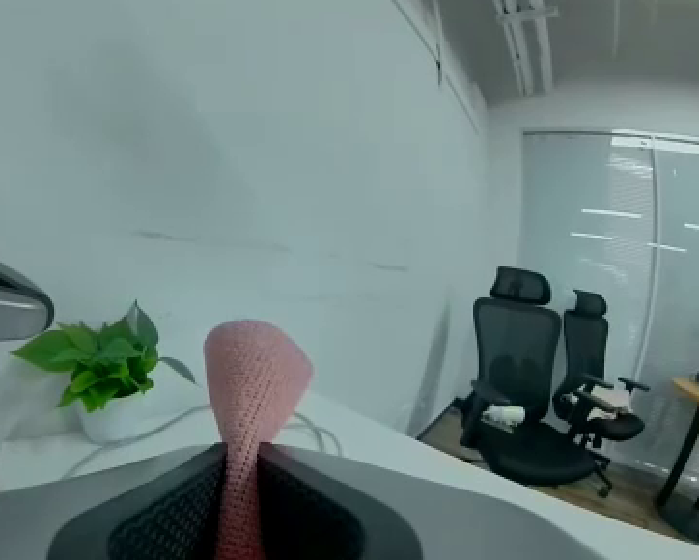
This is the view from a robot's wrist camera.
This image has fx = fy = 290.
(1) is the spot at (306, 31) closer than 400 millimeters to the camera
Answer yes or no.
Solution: No.
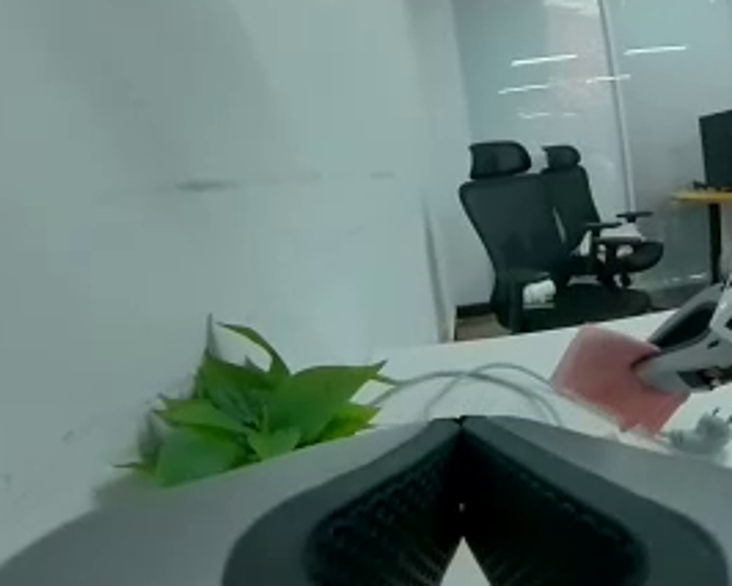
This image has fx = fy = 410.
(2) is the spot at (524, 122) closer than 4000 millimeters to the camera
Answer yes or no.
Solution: Yes.
